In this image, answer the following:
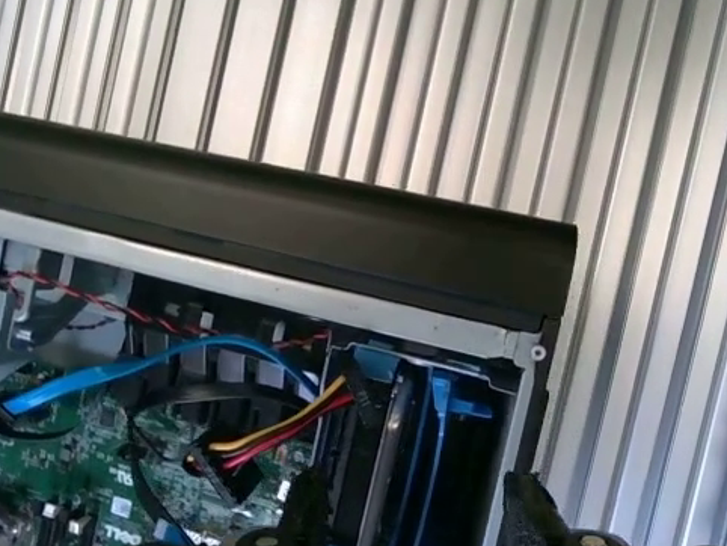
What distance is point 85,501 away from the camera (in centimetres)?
39.4

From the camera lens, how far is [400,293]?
0.658 ft

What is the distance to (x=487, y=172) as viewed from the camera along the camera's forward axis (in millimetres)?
365

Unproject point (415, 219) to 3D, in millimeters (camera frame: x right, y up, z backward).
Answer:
(18, 18, -201)

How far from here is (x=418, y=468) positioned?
0.236 m

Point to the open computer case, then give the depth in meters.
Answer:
(263,222), 0.210 meters

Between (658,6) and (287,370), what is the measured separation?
0.300 m

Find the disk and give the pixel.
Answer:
[379, 499]

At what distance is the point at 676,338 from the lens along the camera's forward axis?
13.58 inches

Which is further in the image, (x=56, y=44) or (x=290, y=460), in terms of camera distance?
(x=56, y=44)

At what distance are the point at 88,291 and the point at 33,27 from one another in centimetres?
26.4

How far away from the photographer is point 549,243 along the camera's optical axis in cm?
19.3

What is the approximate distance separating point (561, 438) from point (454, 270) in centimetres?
21.1

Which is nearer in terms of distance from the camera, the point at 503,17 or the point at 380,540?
the point at 380,540

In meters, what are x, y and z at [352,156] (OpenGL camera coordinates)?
(-0.007, 0.075, -0.382)

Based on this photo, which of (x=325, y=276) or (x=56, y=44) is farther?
(x=56, y=44)

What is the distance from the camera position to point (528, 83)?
360 millimetres

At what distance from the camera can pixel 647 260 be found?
0.348 m

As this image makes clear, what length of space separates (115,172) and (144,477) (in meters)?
0.241
